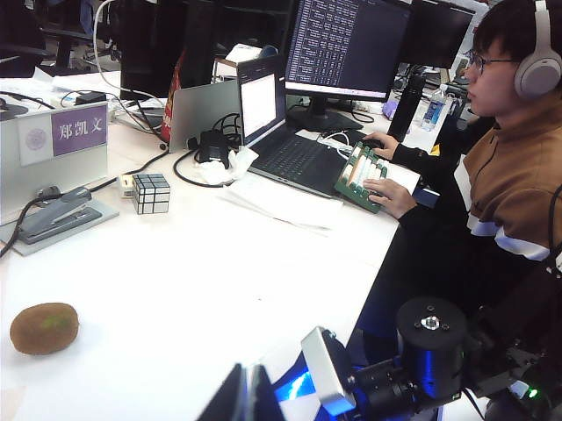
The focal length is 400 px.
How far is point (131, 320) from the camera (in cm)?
54.9
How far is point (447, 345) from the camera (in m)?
0.36
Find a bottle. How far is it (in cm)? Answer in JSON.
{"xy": [437, 98], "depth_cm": 199.4}
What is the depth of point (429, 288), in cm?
105.1
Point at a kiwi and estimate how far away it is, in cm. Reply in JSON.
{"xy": [46, 328], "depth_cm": 46.0}
